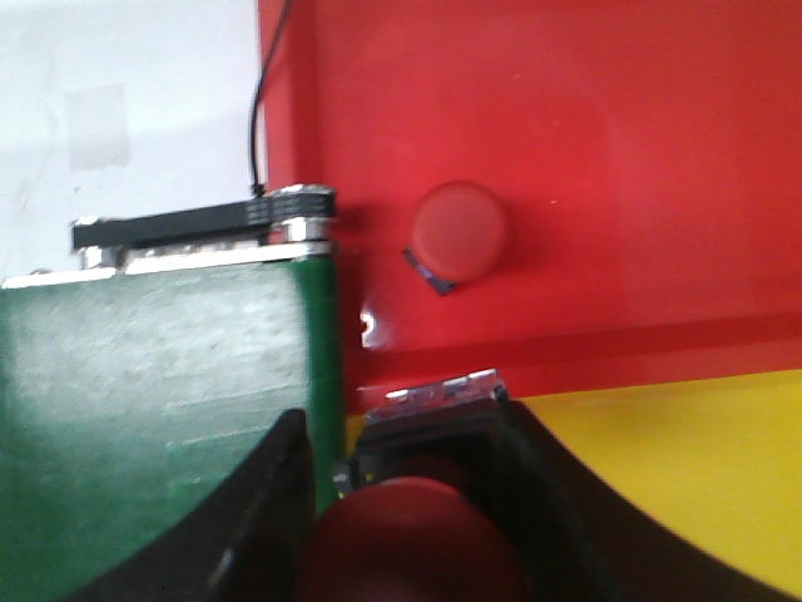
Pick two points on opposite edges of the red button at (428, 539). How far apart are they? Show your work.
True size ≈ 3.0 cm
Endpoints: (310, 539), (506, 539)
Apparent size = 506 − 310 = 196 px
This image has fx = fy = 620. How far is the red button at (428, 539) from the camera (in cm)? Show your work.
Distance from the camera = focal length × true size / apparent size = 620 × 3.0 / 196 = 9.5 cm
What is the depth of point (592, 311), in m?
0.303
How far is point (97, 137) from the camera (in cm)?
31.4
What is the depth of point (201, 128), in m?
0.314
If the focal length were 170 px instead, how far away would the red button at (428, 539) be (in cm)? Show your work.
Distance from the camera = focal length × true size / apparent size = 170 × 3.0 / 196 = 2.6 cm
